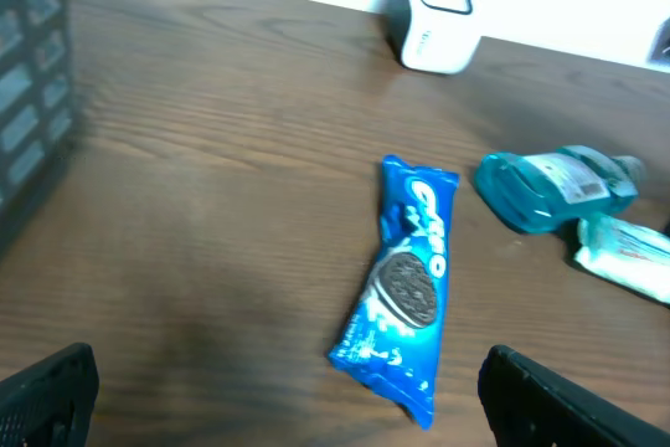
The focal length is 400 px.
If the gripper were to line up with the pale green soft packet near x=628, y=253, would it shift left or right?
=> Right.
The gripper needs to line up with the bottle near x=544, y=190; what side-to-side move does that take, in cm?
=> Right 20.6 centimeters.
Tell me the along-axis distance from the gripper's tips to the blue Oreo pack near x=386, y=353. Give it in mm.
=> 90 millimeters.
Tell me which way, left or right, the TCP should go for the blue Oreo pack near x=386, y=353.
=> Right.
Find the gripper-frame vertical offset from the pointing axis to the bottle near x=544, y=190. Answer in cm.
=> Down 4.4 centimeters.
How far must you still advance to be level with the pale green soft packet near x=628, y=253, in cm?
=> 19.2 centimeters.
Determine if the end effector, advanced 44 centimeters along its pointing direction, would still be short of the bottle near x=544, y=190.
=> No.
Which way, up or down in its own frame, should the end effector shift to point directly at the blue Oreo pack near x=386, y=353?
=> Down.
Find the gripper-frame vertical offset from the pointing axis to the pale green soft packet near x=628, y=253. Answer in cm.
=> Down 8.1 centimeters.
